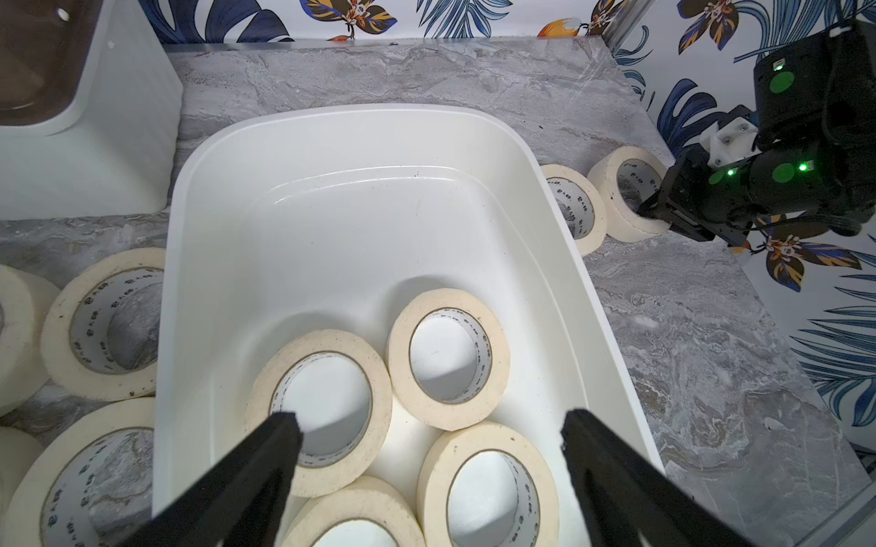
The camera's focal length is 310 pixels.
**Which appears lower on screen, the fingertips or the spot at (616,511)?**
The spot at (616,511)

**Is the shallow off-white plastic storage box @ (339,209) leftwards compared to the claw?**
Yep

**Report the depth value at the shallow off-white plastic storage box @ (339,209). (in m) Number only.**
0.347

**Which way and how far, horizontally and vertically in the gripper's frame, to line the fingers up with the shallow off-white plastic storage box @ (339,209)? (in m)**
0.104 left, 0.024 down

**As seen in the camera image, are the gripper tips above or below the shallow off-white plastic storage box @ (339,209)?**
Below

